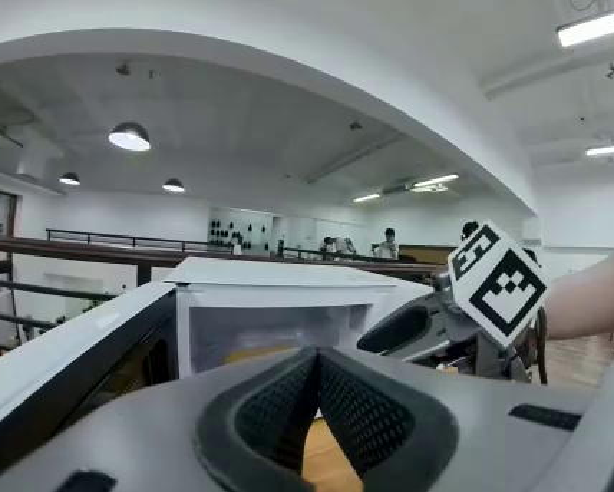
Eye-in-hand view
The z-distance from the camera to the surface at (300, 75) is 107 centimeters.
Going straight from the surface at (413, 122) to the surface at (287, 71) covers 97 centimeters.
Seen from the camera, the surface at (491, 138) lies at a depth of 199 centimeters.
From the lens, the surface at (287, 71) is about 104 centimeters away.
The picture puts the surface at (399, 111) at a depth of 128 centimeters.
